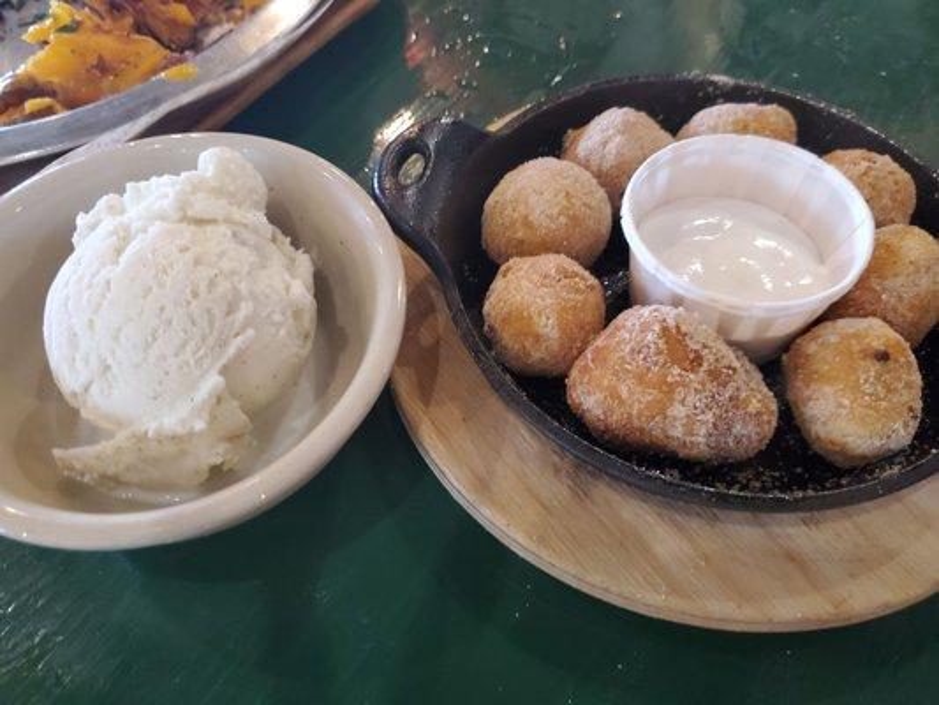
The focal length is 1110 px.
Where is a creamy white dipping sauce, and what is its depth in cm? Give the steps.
Location: (735, 249)
Endpoints: (640, 222), (830, 277)
Span in the image = sqrt((830 - 640)^2 + (277 - 222)^2) = 198 px
Real span ≈ 5.6 cm
Distance from the camera = focal length * real span / span in the image = 1110 * 5.6 / 198 = 31.4 cm
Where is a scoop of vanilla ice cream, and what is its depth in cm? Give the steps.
Location: (178, 321)
Endpoints: (129, 480), (231, 152)
Span in the image = sqrt((231 - 129)^2 + (480 - 152)^2) = 343 px
Real span ≈ 8.7 cm
Distance from the camera = focal length * real span / span in the image = 1110 * 8.7 / 343 = 28.2 cm
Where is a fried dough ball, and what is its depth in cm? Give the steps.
Location: (672, 388)
Endpoints: (578, 358), (776, 422)
Span in the image = sqrt((776 - 578)^2 + (422 - 358)^2) = 208 px
Real span ≈ 5.1 cm
Distance from the camera = focal length * real span / span in the image = 1110 * 5.1 / 208 = 27.2 cm
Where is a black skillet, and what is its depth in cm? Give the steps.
Location: (453, 251)
Endpoints: (411, 129), (918, 478)
Span in the image = sqrt((918 - 411)^2 + (478 - 129)^2) = 616 px
Real span ≈ 17.4 cm
Distance from the camera = focal length * real span / span in the image = 1110 * 17.4 / 616 = 31.4 cm
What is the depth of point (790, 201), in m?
0.317
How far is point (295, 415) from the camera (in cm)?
30.0
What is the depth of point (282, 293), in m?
0.287
